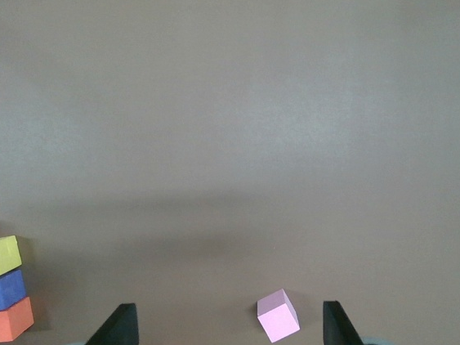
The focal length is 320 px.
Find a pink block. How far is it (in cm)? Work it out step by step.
Location: (276, 312)
Endpoints: (267, 296), (287, 335)
Apparent span = sqrt((287 - 267)^2 + (335 - 296)^2) = 44 px
Physical span: about 8.2 cm
Depth = focal length * physical span / apparent span = 320 * 8.2 / 44 = 59.6 cm
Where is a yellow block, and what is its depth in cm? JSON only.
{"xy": [3, 253], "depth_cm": 59.5}
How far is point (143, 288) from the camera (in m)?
0.642
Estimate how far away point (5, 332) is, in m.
0.589
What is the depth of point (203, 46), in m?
0.586
